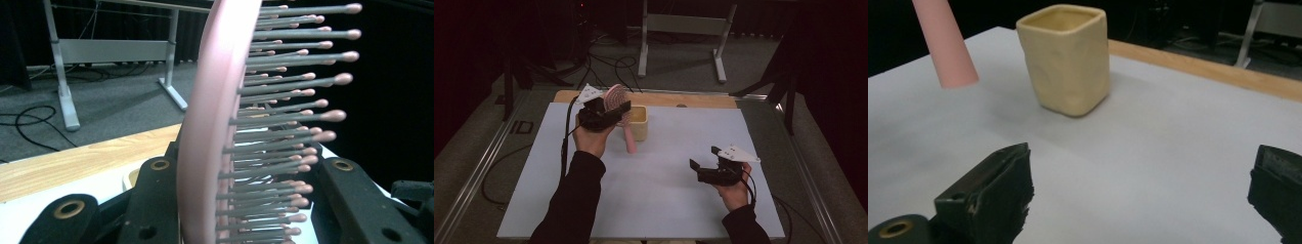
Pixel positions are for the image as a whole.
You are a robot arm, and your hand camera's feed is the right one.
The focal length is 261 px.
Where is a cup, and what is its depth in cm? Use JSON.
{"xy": [1067, 59], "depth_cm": 27.3}
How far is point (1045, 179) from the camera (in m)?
0.264
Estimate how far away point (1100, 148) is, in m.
0.292
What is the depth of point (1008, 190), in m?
0.075
